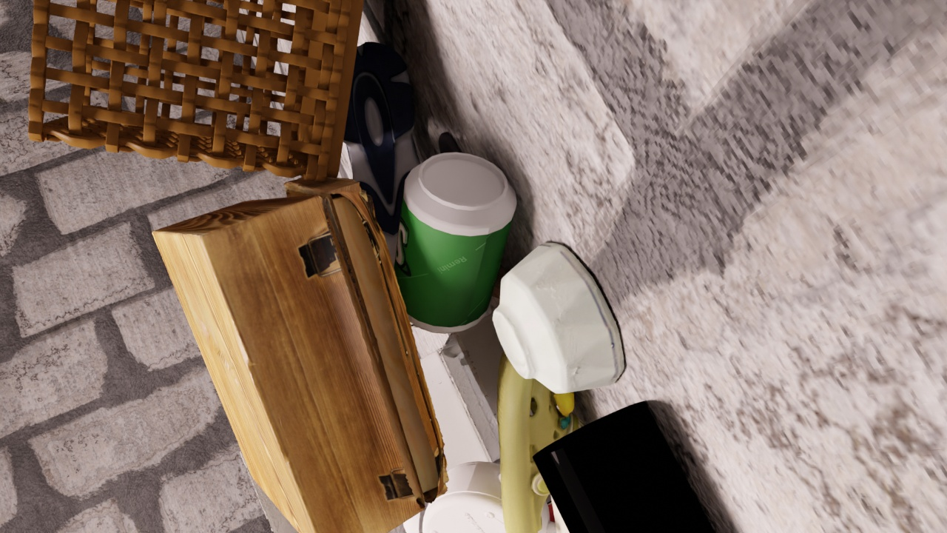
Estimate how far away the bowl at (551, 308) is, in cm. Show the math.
Edge pixels: (536, 247), (605, 386)
True span across the line of sight ≈ 11.6 cm
Span in pixels = √((605 - 536)² + (386 - 247)²) = 155 px
Focal length ≈ 680 px
Depth = focal length × true span / span in pixels = 680 × 11.6 / 155 = 50.9 cm
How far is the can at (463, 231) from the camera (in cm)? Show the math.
Edge pixels: (466, 153), (440, 333)
True span across the line of sight ≈ 14.9 cm
Span in pixels = √((466 - 440)² + (333 - 153)²) = 182 px
Depth = focal length × true span / span in pixels = 680 × 14.9 / 182 = 55.7 cm
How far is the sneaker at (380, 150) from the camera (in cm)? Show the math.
Edge pixels: (364, 43), (397, 257)
True span across the line of sight ≈ 23.8 cm
Span in pixels = √((397 - 364)² + (257 - 43)²) = 217 px
Depth = focal length × true span / span in pixels = 680 × 23.8 / 217 = 74.6 cm
